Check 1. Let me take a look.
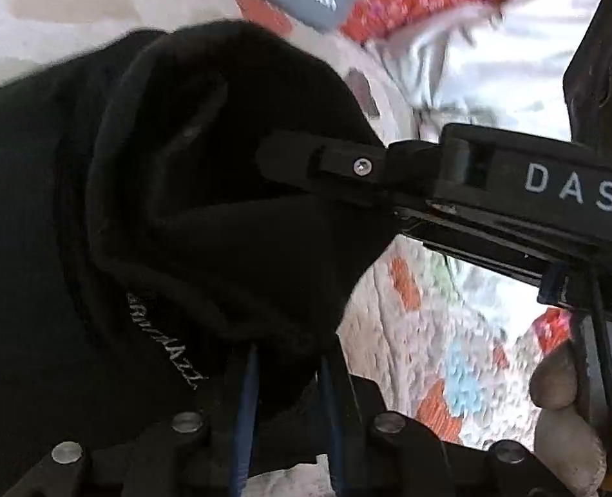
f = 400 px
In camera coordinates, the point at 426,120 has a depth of 0.594 m.
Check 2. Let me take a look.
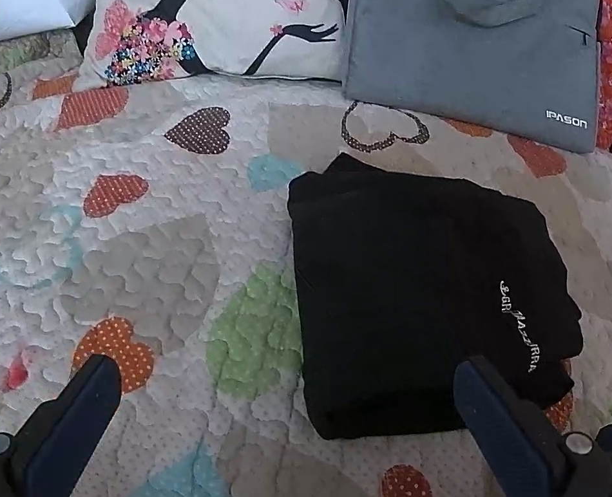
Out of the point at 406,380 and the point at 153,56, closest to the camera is the point at 406,380.
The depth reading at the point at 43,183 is 0.318 m.
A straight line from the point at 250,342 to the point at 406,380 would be 0.102 m long.
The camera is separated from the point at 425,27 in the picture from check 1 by 0.576 m.
